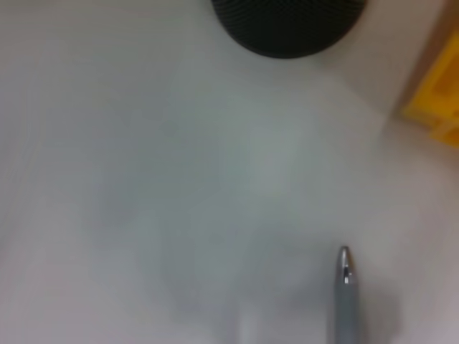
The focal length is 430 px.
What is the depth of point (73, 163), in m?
0.228
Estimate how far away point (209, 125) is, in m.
0.221
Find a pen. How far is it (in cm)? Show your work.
Pixel: (346, 319)
Endpoints: (334, 295), (358, 295)
Size in the image = 358 − 334 = 24 px
Physical size ≈ 1.1 cm
Distance = focal length × physical size / size in the image = 430 × 1.1 / 24 = 19.7 cm
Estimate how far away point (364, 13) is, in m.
0.217
